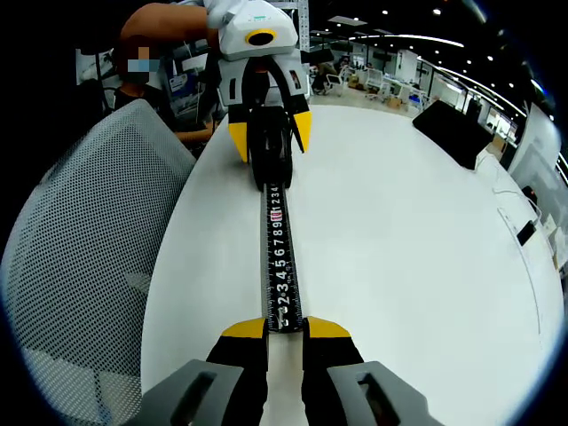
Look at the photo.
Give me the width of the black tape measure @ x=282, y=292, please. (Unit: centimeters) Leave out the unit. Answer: 2.2
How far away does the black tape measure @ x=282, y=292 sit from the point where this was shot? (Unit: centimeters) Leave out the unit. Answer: 13.0
